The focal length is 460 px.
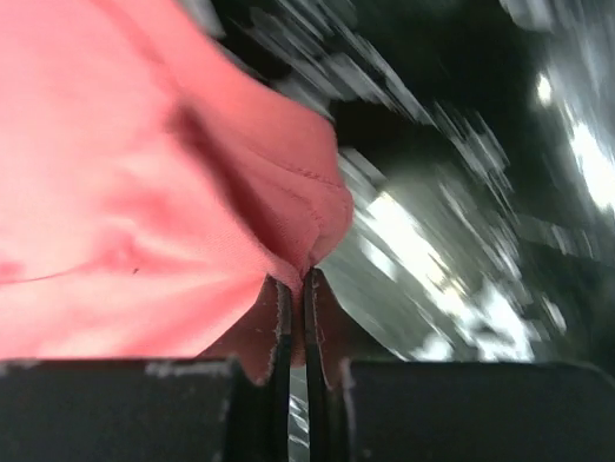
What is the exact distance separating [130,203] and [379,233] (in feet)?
0.361

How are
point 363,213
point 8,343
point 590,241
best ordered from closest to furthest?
point 590,241
point 363,213
point 8,343

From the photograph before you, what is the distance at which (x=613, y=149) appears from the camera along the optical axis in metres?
0.150

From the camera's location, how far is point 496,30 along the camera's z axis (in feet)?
0.479

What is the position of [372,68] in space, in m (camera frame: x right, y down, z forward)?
(0.024, -0.059, 0.165)

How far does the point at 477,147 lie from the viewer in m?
0.165

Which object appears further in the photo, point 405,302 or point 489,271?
point 405,302

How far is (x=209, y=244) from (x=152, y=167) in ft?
0.133

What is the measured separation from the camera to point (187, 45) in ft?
0.584

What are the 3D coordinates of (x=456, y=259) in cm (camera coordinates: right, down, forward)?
(6.1, 1.2, 18.8)

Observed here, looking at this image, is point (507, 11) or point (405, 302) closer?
point (507, 11)

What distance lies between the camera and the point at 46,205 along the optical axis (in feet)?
0.732

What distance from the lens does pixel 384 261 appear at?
0.659 ft

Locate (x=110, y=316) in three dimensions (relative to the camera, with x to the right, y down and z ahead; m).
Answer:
(-0.095, 0.041, 0.221)

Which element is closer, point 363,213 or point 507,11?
point 507,11

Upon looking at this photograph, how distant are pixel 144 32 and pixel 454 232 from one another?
0.481 feet

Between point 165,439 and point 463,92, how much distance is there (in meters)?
0.155

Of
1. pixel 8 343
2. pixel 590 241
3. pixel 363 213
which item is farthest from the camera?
pixel 8 343

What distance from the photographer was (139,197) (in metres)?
0.200

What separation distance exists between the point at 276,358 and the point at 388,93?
12.0 centimetres

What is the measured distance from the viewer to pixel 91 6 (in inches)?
7.13

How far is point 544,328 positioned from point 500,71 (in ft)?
0.344

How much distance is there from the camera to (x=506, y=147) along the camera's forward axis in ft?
0.530
